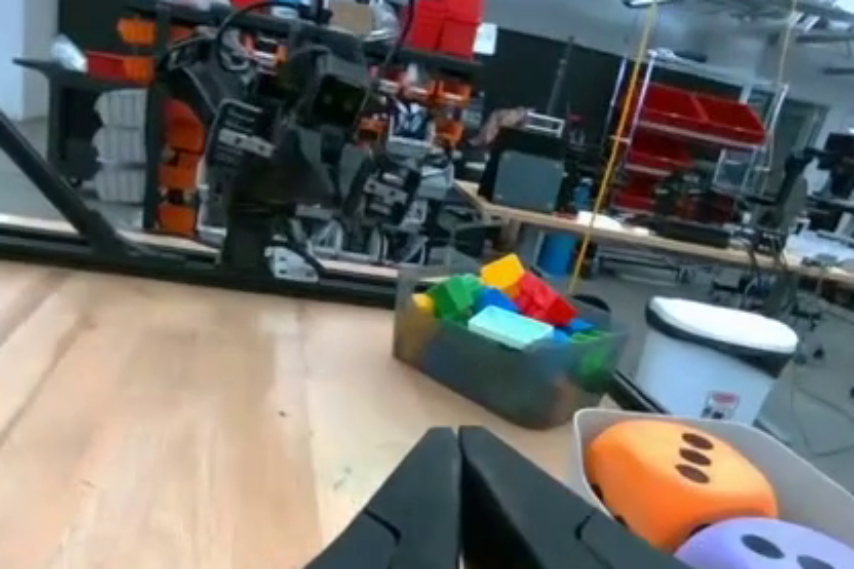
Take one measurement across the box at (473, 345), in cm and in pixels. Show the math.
Physical size: about 20.1 cm
Edge pixels: (394, 327), (612, 377)
Apparent size = sqrt((612 - 394)^2 + (377 - 327)^2) = 224 px
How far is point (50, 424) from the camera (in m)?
0.423
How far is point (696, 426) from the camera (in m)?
0.419
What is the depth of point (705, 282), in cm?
494.1
